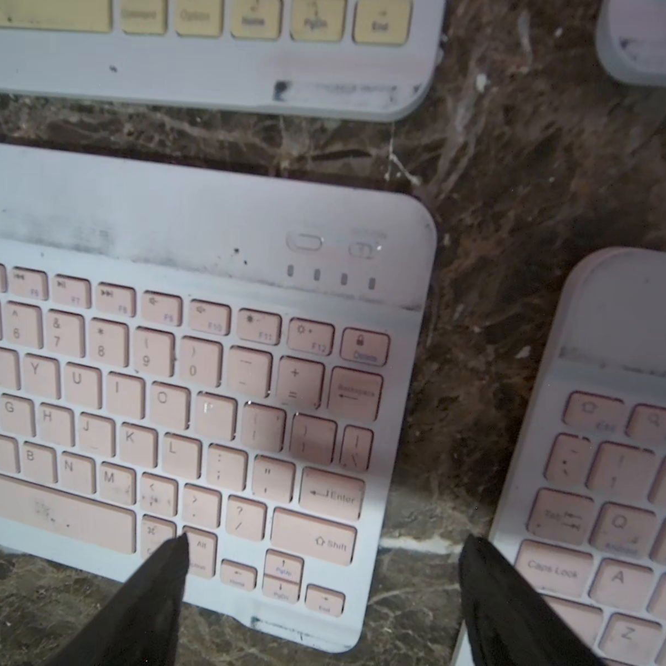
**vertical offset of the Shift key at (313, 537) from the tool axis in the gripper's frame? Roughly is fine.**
down by 3cm

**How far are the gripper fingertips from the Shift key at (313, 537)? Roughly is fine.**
4cm

